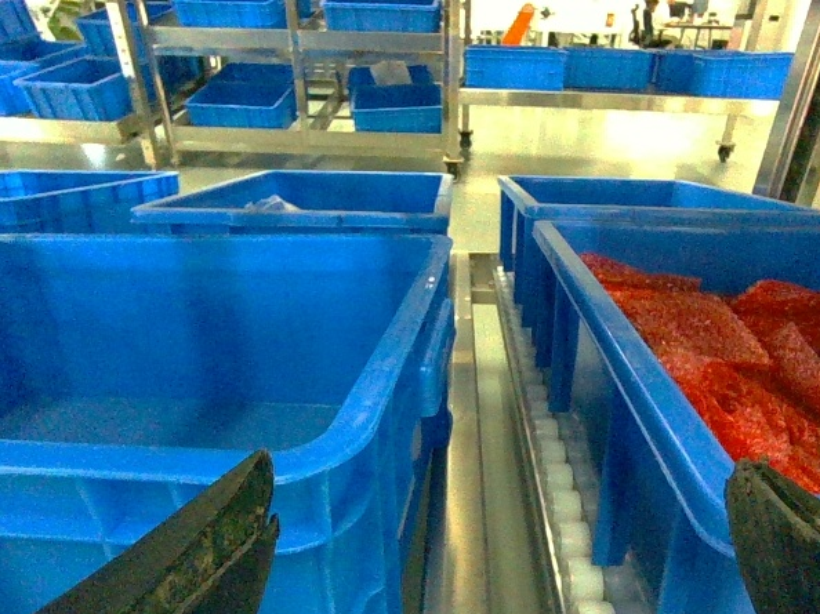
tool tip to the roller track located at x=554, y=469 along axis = 28.1 centimetres
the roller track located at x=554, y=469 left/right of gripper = right
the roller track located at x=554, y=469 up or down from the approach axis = down
